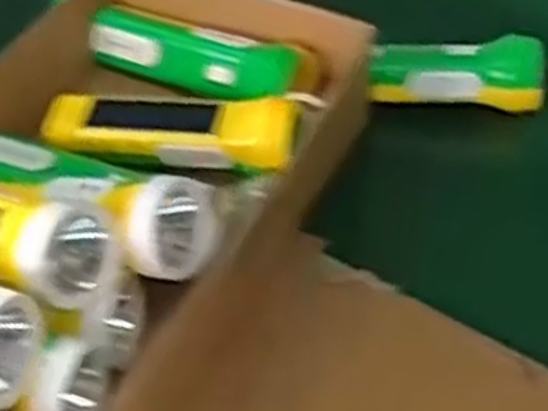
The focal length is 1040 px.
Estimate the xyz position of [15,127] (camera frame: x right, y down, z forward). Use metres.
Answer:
(-0.174, -0.052, 0.688)

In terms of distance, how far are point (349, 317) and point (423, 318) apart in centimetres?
4.4

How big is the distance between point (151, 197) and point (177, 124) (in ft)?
0.491

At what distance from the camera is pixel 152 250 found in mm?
526

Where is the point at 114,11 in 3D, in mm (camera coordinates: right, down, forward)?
(-114, -140, 737)

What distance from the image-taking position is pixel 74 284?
51.2cm

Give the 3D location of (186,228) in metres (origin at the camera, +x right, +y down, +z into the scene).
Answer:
(-0.046, 0.012, 0.548)

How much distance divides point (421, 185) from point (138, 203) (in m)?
0.284

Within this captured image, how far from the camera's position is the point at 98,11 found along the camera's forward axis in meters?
0.745

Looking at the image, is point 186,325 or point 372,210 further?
point 372,210

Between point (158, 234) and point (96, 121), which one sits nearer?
point (158, 234)

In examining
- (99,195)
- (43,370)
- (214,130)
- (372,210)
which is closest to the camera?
(43,370)

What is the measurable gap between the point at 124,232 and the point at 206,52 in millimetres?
219

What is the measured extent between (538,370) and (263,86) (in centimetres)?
24.9

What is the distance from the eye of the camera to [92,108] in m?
0.673

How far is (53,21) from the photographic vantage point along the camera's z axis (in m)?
0.727

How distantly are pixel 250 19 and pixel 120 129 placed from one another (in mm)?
124

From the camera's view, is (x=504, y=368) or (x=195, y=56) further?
(x=195, y=56)

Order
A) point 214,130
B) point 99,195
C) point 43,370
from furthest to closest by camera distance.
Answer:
point 214,130
point 99,195
point 43,370

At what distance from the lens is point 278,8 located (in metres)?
0.715

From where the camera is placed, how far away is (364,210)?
744 millimetres

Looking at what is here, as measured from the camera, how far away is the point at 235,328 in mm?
556

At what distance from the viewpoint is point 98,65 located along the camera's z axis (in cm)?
73.8
